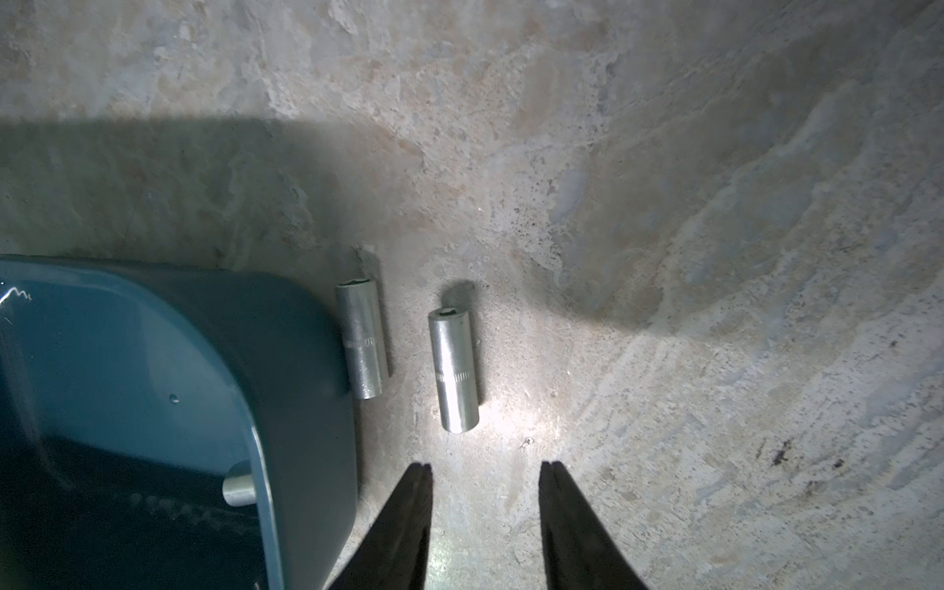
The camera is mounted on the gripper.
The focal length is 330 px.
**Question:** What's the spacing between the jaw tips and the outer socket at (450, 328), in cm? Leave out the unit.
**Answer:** 5.0

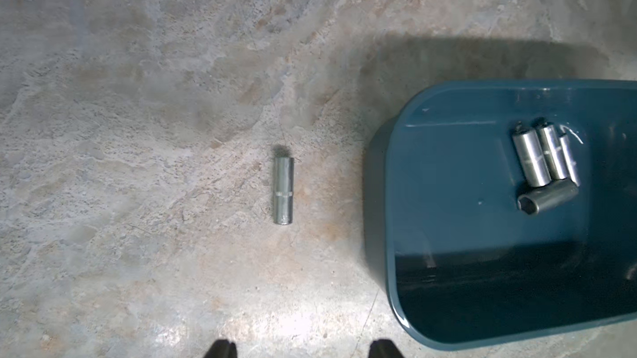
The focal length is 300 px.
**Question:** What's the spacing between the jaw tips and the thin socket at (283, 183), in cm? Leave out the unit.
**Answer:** 13.8

